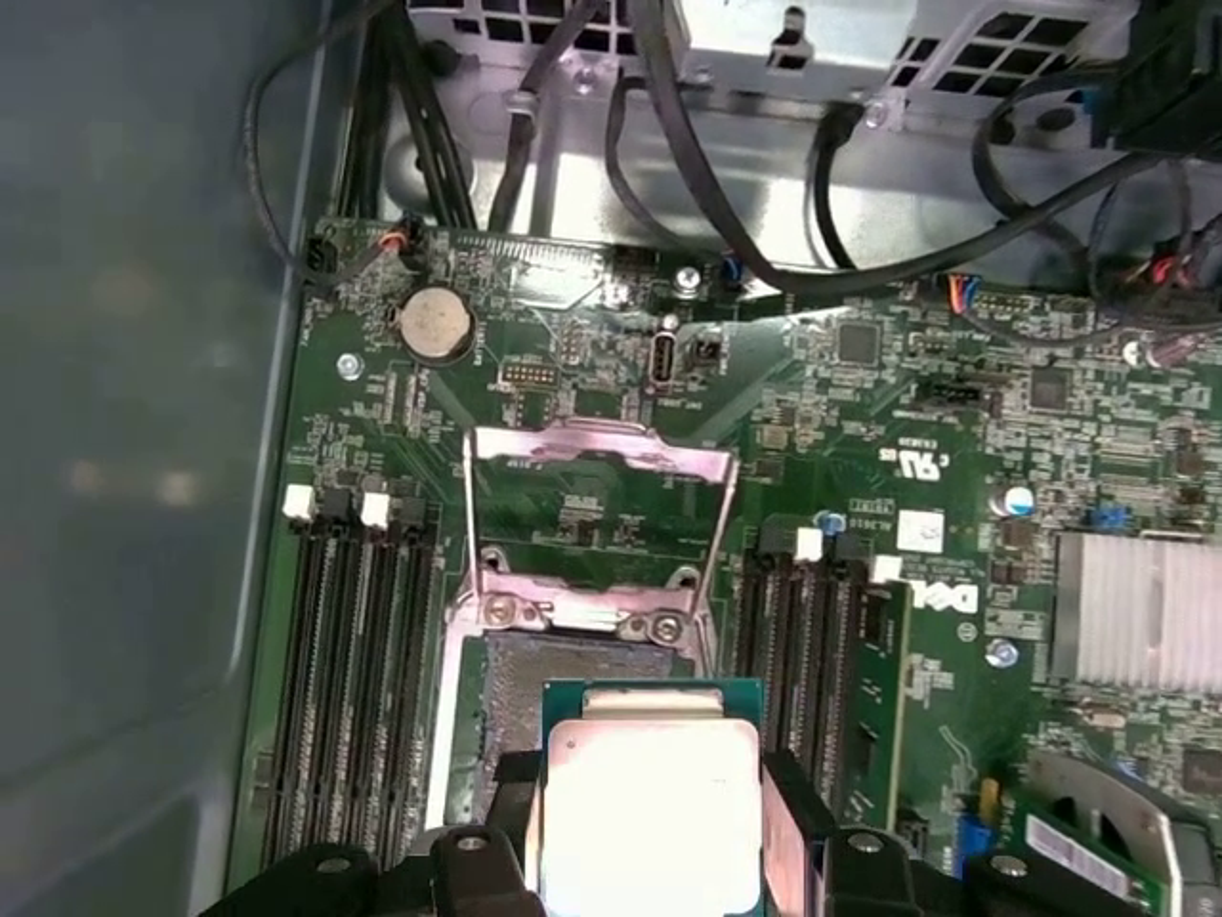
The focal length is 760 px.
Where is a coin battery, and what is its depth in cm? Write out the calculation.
Position in the image: (434, 325)
Opposite edges: (412, 293), (460, 358)
Size in the image = sqrt((460 - 412)^2 + (358 - 293)^2) = 81 px
Physical size: about 2.3 cm
Depth = focal length * physical size / size in the image = 760 * 2.3 / 81 = 21.6 cm
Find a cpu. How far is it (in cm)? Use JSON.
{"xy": [650, 812], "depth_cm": 14.4}
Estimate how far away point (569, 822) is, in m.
0.14
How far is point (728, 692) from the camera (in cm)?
15.3
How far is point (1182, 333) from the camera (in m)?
0.21
